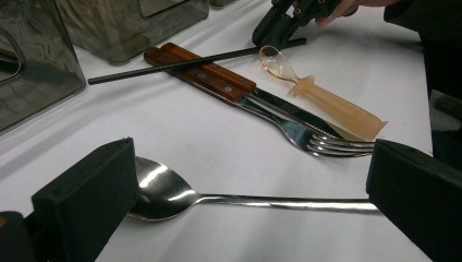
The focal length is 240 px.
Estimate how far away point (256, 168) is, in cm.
16.0
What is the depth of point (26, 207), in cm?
12.1
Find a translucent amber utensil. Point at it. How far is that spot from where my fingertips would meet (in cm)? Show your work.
Where the fingertips would meet: at (251, 146), depth ≈ 11.4 cm
Translucent amber utensil: at (363, 123), depth ≈ 18.4 cm
Ahead = object depth − fingertip depth = 18.4 − 11.4 = 7.0 cm
Right of the fingertips ≈ 9.4 cm
Down from the fingertips ≈ -1.3 cm
Straight-line distance = √(ahead² + right² + down²) = √(7.0² + 9.4² + (-1.3)²) = 11.8 cm
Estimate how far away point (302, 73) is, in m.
0.245
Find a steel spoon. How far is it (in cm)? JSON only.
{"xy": [169, 197], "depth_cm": 13.2}
